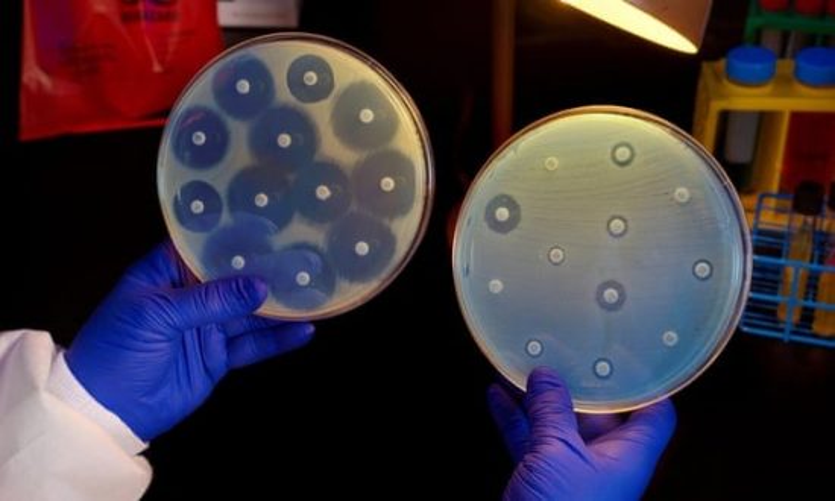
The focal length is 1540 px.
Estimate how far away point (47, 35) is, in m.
1.099
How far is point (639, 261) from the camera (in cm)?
79.8
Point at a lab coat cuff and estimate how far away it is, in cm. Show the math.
Location: (90, 406)
Edge pixels: (52, 369), (140, 451)
Span in the image = √((140 − 52)² + (451 − 369)²) = 120 px
Actual span ≈ 6.6 cm
Depth = focal length × actual span ÷ span in the image = 1540 × 6.6 ÷ 120 = 84.7 cm
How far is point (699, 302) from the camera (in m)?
0.798
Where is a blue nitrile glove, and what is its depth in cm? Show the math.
Location: (172, 340)
Edge pixels: (75, 374), (311, 325)
Span in the image = √((311 − 75)² + (374 − 325)²) = 241 px
Actual span ≈ 13.4 cm
Depth = focal length × actual span ÷ span in the image = 1540 × 13.4 ÷ 241 = 85.6 cm
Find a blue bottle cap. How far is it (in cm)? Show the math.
Location: (750, 64)
Edge pixels: (724, 66), (776, 64)
Span in the image = √((776 − 724)² + (66 − 64)²) = 52 px
Actual span ≈ 3.1 cm
Depth = focal length × actual span ÷ span in the image = 1540 × 3.1 ÷ 52 = 91.8 cm
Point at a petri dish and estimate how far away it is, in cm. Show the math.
Location: (601, 255)
Edge pixels: (501, 149), (705, 368)
Span in the image = √((705 − 501)² + (368 − 149)²) = 299 px
Actual span ≈ 15.5 cm
Depth = focal length × actual span ÷ span in the image = 1540 × 15.5 ÷ 299 = 79.8 cm
